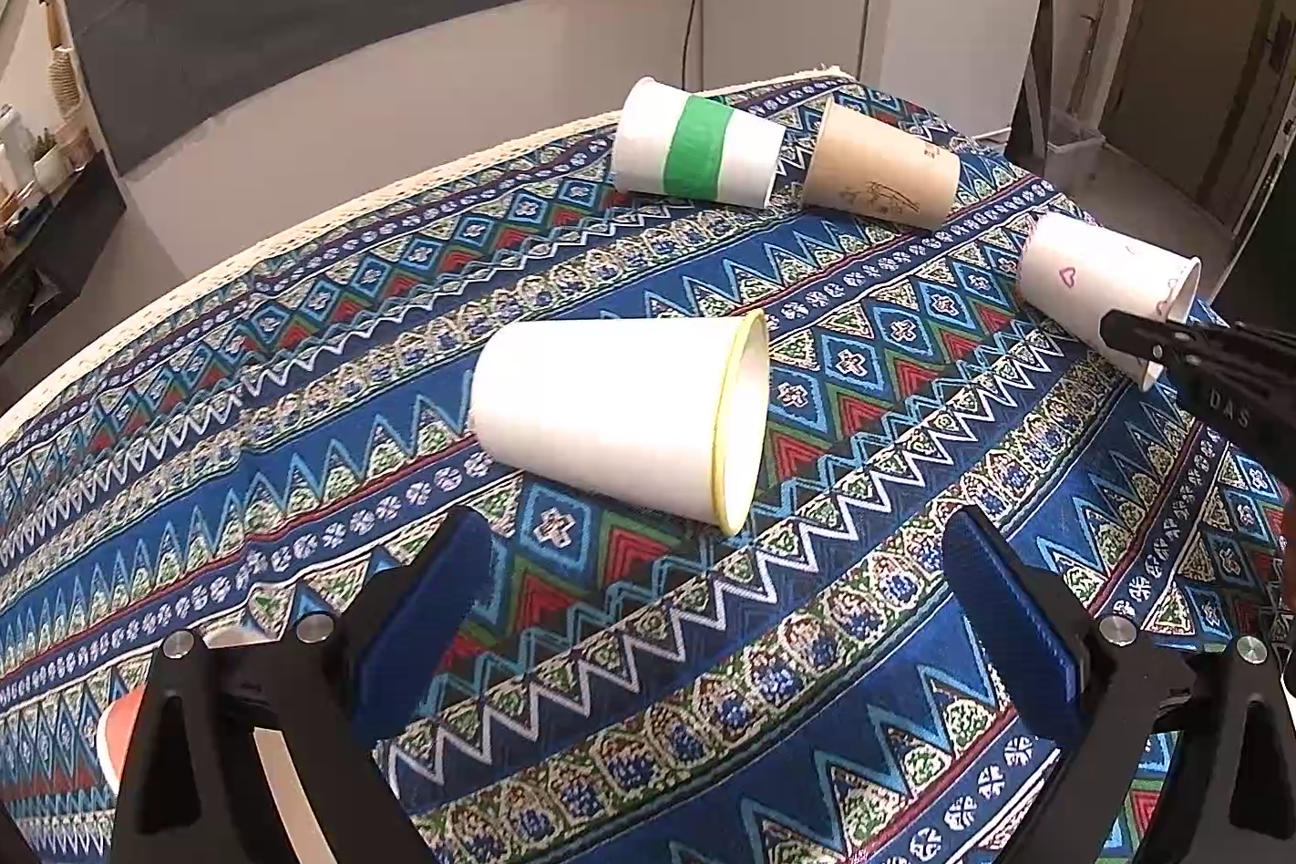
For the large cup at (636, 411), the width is 56 millimeters.
